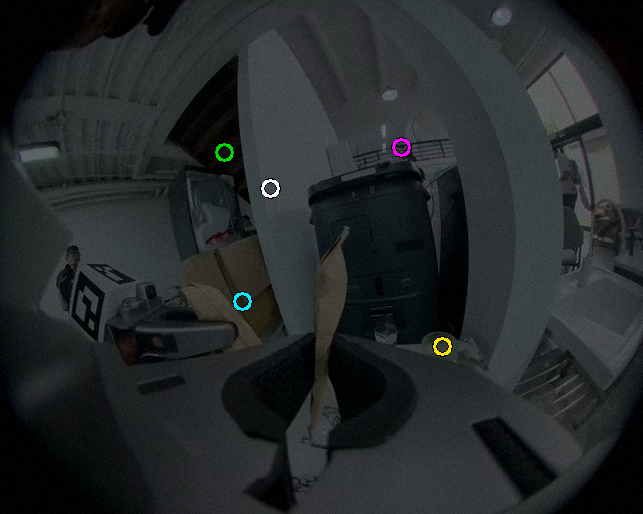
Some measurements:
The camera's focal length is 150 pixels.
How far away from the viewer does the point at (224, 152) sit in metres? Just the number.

1.465

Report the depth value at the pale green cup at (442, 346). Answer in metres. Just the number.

0.255

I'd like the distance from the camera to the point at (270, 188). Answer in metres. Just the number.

0.672

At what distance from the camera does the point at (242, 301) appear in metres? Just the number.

0.598

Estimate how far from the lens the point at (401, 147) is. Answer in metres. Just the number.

4.168

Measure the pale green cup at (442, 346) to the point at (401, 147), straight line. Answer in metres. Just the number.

6.040

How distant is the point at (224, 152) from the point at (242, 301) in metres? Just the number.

1.940

